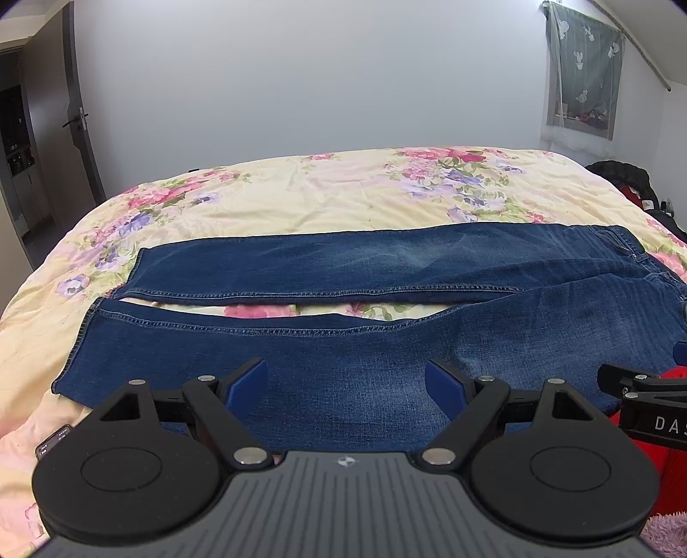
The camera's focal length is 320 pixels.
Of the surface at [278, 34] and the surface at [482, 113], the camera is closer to the surface at [278, 34].
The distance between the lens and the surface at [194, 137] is 182.3 centimeters.
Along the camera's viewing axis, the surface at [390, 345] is 34.4 centimeters out.
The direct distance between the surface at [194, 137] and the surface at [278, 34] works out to 88.1 centimeters.
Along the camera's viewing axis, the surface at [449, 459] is 5.9 centimeters out.
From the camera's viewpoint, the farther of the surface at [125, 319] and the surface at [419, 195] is the surface at [419, 195].
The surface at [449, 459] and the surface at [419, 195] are 65.0 centimeters apart.
